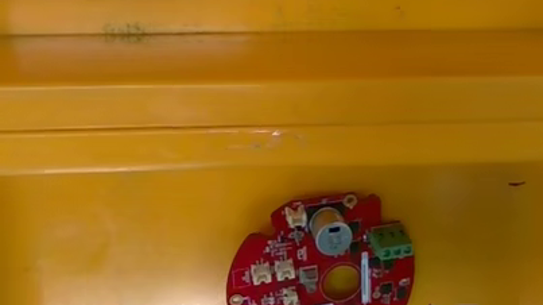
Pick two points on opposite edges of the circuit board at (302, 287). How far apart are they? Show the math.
Physical size ≈ 9.0 cm
Edges: (228, 298), (412, 271)
Size in pixels = √((412 − 228)² + (298 − 271)²) = 186 px
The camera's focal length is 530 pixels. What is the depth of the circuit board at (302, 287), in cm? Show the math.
Distance = focal length × physical size / size in pixels = 530 × 9.0 / 186 = 25.6 cm
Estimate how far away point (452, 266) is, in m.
0.265
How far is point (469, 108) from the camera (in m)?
0.176
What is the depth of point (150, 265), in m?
0.254
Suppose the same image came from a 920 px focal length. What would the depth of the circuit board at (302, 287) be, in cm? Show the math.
Distance = focal length × physical size / size in pixels = 920 × 9.0 / 186 = 44.5 cm
